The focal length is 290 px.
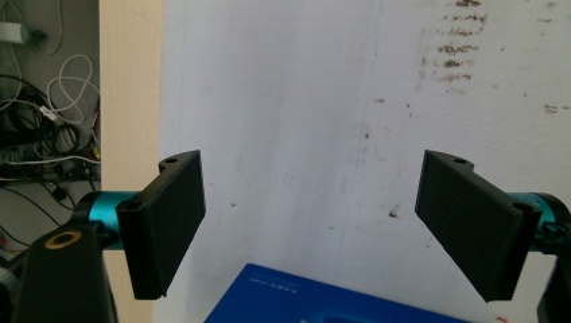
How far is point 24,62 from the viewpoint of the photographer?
1138mm

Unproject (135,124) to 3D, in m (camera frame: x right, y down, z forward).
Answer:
(-0.172, -0.043, 0.334)

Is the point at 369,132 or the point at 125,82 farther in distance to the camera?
the point at 125,82

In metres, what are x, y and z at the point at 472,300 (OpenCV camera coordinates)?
(0.169, 0.126, 0.262)

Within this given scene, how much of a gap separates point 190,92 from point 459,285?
312 millimetres

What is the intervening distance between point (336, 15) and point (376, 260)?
223mm

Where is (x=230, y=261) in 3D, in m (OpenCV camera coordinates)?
(-0.059, 0.108, 0.314)

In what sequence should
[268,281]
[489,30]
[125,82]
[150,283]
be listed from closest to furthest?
[150,283], [489,30], [268,281], [125,82]

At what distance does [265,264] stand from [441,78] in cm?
23.8

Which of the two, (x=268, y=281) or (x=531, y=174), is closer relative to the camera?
(x=531, y=174)

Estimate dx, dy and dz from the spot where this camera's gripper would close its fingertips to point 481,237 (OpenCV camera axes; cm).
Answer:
(4.1, 1.2, -3.8)

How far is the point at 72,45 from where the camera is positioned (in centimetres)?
107.9

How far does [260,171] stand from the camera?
0.287 m

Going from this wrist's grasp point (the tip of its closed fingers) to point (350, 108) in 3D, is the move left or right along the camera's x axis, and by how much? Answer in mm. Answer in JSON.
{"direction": "right", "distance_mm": 47}

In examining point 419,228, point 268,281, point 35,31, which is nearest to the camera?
point 419,228

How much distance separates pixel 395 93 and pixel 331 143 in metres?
0.068

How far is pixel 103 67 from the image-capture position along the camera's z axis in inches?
13.06

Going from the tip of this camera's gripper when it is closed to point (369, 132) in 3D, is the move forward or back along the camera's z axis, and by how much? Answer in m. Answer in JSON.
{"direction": "forward", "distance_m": 0.143}

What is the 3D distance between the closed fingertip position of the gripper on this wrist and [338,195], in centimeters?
16.7

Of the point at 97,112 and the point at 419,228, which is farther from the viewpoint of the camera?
the point at 97,112

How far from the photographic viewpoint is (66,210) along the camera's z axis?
1198mm

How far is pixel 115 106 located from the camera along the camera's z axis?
33.6cm

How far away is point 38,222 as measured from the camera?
4.069 ft

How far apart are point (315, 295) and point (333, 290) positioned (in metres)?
0.022

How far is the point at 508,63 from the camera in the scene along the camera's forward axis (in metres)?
0.223

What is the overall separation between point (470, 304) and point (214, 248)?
9.96 inches

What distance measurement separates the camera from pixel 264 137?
11.03 inches
